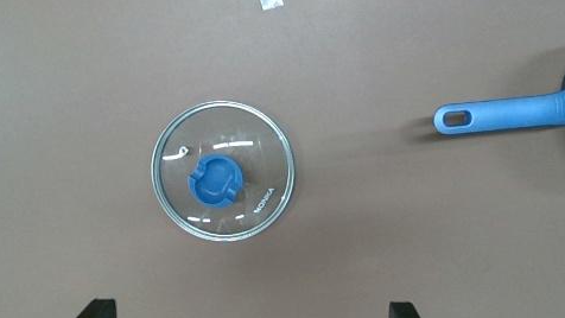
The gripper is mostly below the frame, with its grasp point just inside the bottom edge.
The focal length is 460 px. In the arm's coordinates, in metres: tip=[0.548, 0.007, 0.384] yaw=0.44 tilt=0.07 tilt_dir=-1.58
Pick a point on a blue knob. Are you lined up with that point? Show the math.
Blue knob: pixel (215, 182)
Where the gripper would land: (285, 138)
Error right in the picture ~ -0.079 m
Error up in the picture ~ -0.041 m
Picture right, in the arm's axes = (cos(yaw), sin(yaw)) = (cos(0.44), sin(0.44)) = (0.905, 0.426)
Picture up, in the arm's axes = (-sin(yaw), cos(yaw)) = (-0.426, 0.905)
Move = error right * picture right + error up * picture up = -0.079 * (0.905, 0.426) + (-0.041) * (-0.426, 0.905) = (-0.054, -0.071) m
Goal = tip + move = (0.548, 0.007) + (-0.054, -0.071) = (0.494, -0.064) m
Length of the move = sqrt((-0.054)**2 + (-0.071)**2) = 0.089 m
Lined up (within 0.02 m)? 0.089 >= 0.02, so no
